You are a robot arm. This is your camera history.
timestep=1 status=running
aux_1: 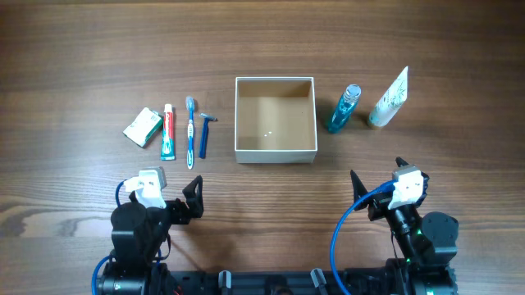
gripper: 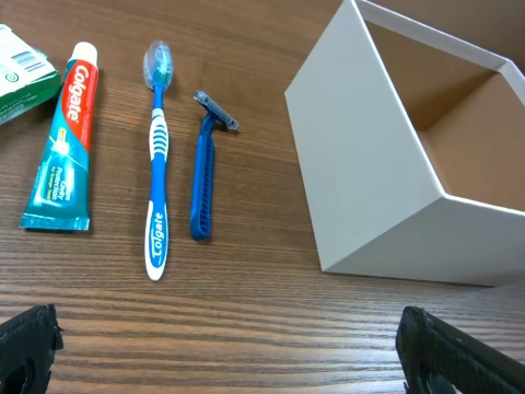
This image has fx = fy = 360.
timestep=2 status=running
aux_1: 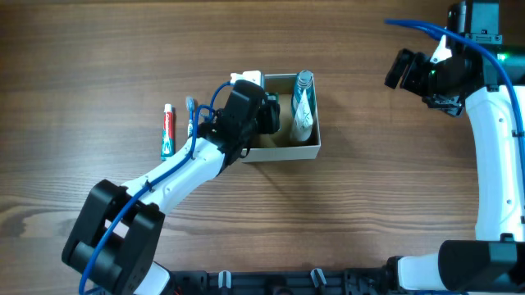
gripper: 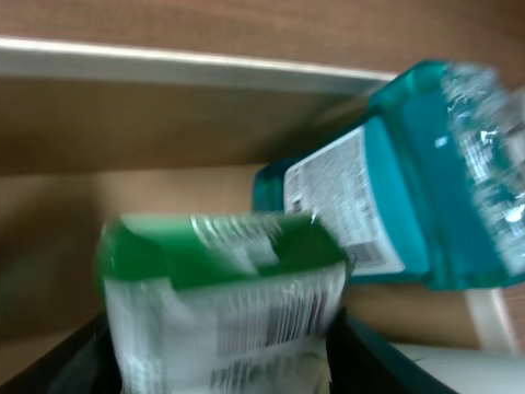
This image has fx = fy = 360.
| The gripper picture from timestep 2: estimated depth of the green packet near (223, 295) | 0.067 m |
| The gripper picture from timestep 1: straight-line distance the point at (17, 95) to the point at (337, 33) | 0.227 m |
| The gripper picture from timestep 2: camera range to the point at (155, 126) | 0.145 m |
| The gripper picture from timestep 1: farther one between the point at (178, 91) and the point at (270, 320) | The point at (178, 91) |
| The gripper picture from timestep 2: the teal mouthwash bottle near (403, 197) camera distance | 0.126 m |
